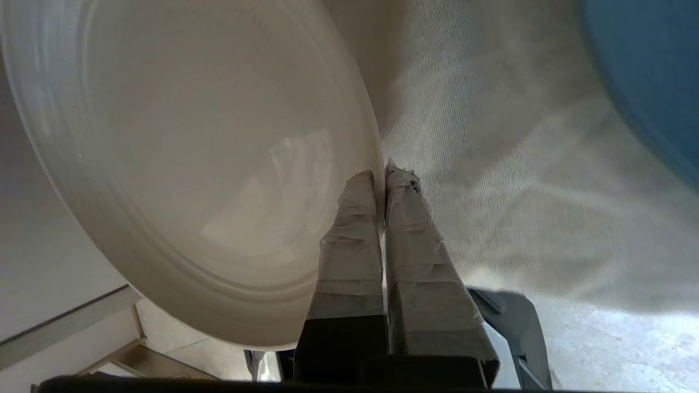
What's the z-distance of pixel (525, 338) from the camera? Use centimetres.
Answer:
Approx. 47.7 cm.
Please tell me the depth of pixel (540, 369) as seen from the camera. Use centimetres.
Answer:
Approx. 47.7 cm.
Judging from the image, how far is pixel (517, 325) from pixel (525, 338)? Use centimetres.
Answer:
Approx. 1.9 cm.
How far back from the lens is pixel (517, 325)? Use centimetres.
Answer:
Approx. 48.2 cm.
